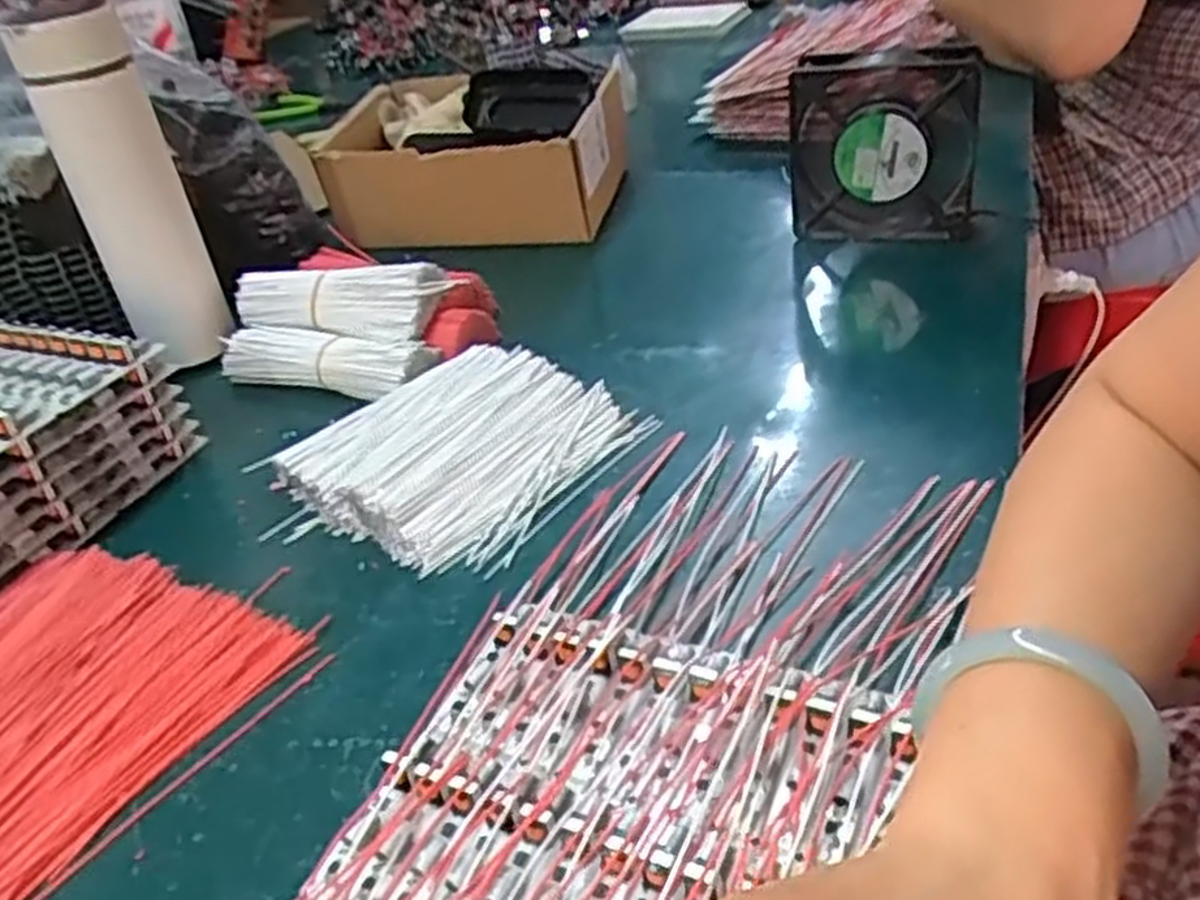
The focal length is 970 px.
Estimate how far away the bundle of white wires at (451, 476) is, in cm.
51.8
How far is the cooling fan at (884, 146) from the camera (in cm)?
66.2
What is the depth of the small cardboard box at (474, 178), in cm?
79.2
